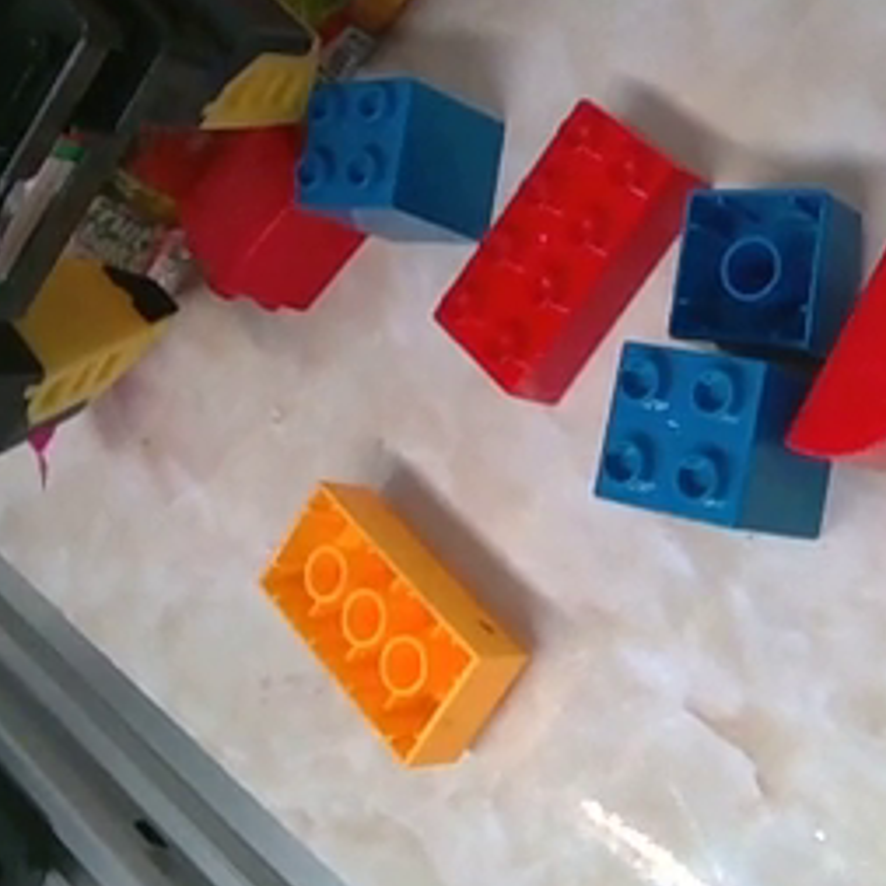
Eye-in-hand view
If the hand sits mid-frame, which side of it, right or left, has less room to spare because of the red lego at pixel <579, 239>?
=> right
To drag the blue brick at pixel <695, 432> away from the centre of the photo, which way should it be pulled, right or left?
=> right
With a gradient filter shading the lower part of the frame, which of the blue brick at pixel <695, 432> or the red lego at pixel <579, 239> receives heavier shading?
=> the blue brick
